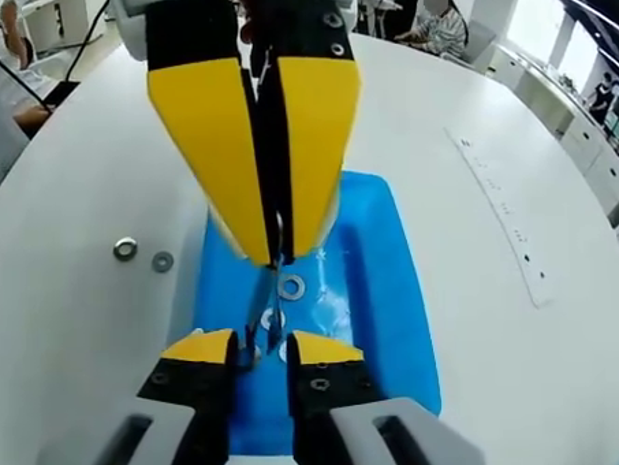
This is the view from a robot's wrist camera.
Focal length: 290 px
Quick one: depth of the surface at (120, 137)? 0.244 m
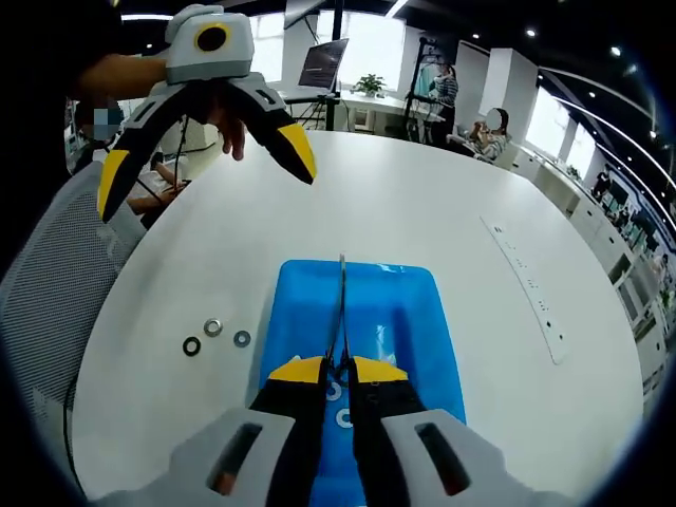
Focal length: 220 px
Quick one: depth of the white power strip at (528, 286)? 0.243 m
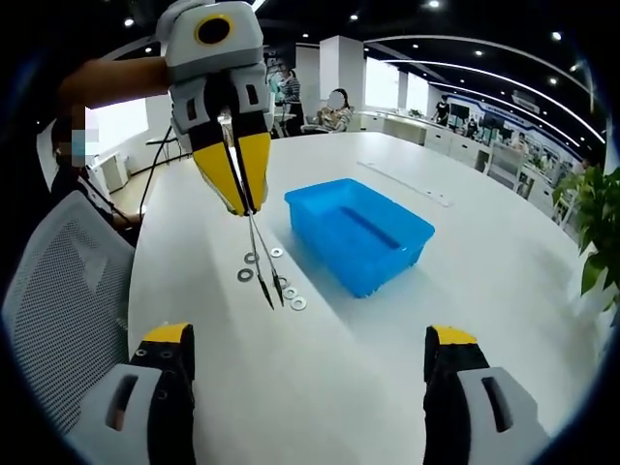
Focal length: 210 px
Quick one: depth of the surface at (387, 106)? 4.430 m
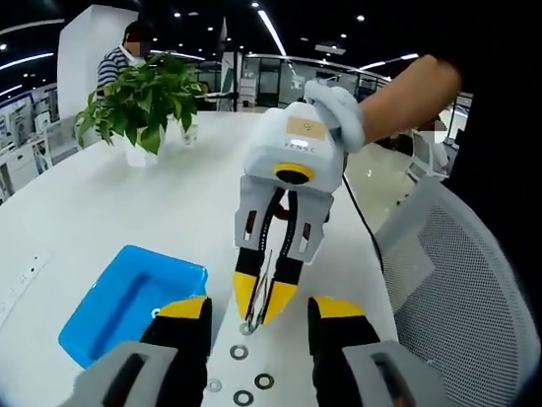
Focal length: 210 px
Quick one: depth of the surface at (220, 359)? 0.169 m
